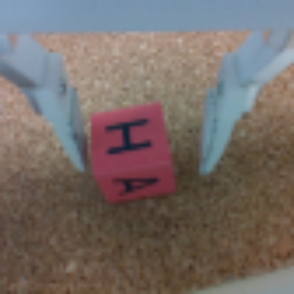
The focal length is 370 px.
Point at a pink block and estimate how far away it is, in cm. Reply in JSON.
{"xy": [131, 159], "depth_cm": 16.0}
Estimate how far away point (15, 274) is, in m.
0.17
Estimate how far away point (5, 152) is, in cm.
21.0
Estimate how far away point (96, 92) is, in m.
0.22
